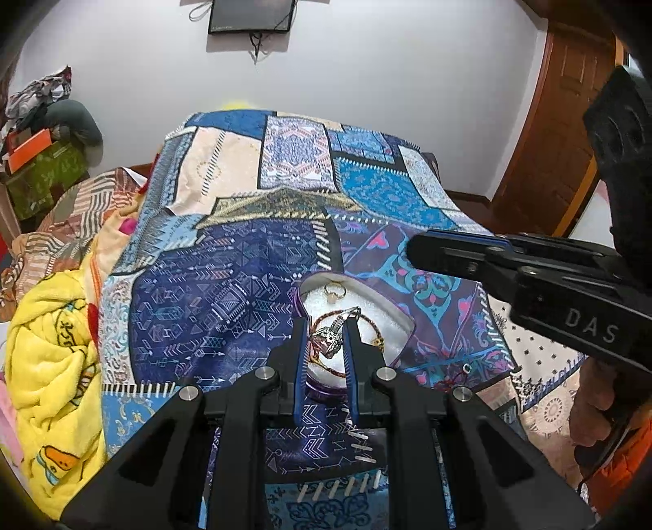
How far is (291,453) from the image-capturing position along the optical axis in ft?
0.424

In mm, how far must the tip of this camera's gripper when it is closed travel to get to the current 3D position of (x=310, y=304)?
72

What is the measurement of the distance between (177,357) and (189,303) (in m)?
0.049

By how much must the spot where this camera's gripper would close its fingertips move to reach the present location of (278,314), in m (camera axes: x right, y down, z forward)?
(-0.042, 0.010, 0.078)

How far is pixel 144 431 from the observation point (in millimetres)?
43

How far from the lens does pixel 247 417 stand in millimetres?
58

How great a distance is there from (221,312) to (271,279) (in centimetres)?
5.6

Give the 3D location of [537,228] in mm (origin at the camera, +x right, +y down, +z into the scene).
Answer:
(1618, -265, 1406)

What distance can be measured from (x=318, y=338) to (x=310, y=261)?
0.291 ft

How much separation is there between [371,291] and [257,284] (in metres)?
0.097

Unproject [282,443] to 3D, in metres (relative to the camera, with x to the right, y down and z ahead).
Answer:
(-0.030, 0.121, 0.134)

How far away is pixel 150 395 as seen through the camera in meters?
0.153

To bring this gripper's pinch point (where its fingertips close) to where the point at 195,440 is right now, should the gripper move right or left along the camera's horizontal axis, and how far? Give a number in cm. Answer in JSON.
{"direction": "left", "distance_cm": 3.7}

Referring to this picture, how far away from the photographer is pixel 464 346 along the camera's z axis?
230 millimetres

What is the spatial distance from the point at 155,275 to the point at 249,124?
0.525 m

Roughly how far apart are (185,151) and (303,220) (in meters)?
0.357

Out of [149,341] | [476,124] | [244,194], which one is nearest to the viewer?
[149,341]

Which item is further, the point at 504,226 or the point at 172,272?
the point at 504,226

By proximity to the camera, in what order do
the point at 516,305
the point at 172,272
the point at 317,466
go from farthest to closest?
the point at 172,272, the point at 317,466, the point at 516,305

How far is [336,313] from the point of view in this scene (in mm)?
200

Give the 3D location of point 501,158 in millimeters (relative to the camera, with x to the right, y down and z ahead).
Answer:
(1532, -912, 1671)

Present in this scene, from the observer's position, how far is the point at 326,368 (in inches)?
6.49

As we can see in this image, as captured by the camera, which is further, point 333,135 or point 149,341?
point 333,135

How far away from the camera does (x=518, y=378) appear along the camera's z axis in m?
0.205

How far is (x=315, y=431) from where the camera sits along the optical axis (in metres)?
0.145

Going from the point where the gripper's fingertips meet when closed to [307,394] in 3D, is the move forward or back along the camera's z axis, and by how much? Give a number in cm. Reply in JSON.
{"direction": "forward", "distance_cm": 3.4}

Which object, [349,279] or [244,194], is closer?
[349,279]
